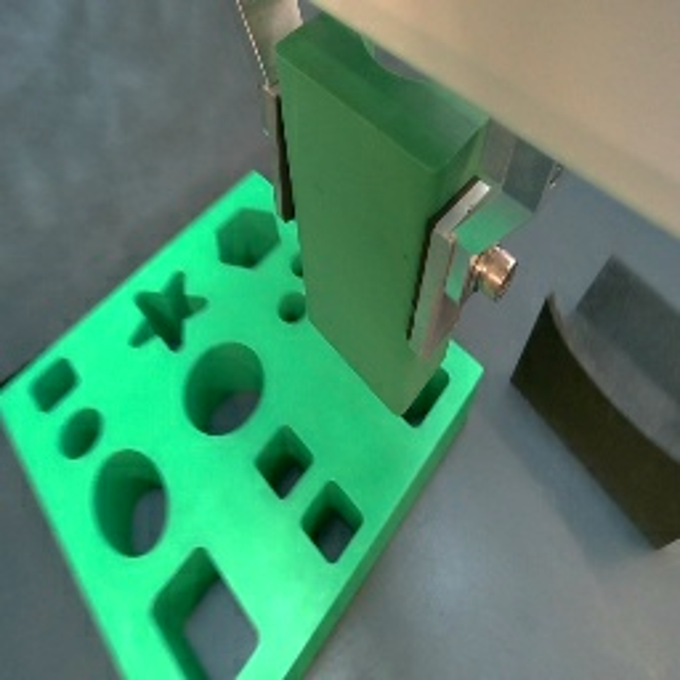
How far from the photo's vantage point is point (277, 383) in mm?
270

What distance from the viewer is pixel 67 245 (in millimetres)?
343

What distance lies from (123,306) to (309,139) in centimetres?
23.2

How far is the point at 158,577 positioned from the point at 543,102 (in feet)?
0.771

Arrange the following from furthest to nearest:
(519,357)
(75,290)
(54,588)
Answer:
1. (75,290)
2. (519,357)
3. (54,588)

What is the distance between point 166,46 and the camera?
358mm

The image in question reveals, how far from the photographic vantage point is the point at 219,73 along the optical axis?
379 millimetres

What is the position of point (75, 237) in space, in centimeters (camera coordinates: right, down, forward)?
(-21.4, -6.6, 34.5)

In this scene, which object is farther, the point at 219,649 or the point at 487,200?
the point at 219,649

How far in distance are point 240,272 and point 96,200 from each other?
5.66 inches

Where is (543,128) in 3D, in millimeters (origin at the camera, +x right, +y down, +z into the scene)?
(33, -25, 65)

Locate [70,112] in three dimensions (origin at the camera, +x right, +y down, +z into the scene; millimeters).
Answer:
(-213, -140, 335)

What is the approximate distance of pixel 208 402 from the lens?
1.005ft

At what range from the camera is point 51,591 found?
0.878 ft

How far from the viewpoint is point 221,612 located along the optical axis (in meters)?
0.256

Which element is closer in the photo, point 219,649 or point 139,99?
point 219,649

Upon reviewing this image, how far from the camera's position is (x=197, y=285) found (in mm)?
309

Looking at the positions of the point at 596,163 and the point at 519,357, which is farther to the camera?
the point at 519,357

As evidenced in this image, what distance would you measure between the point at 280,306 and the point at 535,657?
22.9 cm

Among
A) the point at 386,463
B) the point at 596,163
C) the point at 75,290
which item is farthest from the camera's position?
the point at 75,290

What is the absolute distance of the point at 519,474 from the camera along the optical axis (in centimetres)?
28.6

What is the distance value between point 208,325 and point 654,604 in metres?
0.311

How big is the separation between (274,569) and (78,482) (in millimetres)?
127
